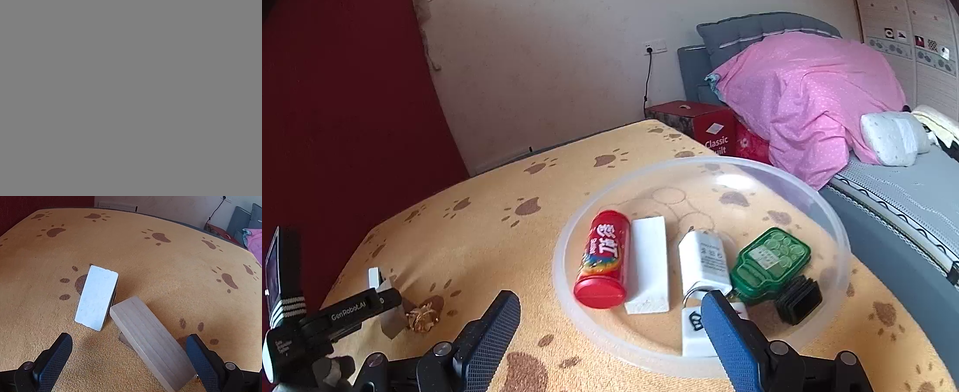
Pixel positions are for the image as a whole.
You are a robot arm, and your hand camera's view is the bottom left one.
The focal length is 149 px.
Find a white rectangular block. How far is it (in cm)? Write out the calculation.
Position in the image: (96, 298)
Edges: (87, 326), (105, 268)
Size in pixels = sqrt((105 - 87)^2 + (326 - 268)^2) = 61 px
Actual size: about 5.8 cm
Depth = focal length * actual size / size in pixels = 149 * 5.8 / 61 = 14.2 cm
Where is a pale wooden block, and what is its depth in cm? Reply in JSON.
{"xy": [151, 346], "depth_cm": 10.9}
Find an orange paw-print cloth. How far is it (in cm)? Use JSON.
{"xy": [19, 274], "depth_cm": 17.0}
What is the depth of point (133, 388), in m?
0.107
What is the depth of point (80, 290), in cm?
16.9
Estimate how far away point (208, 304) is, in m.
0.185
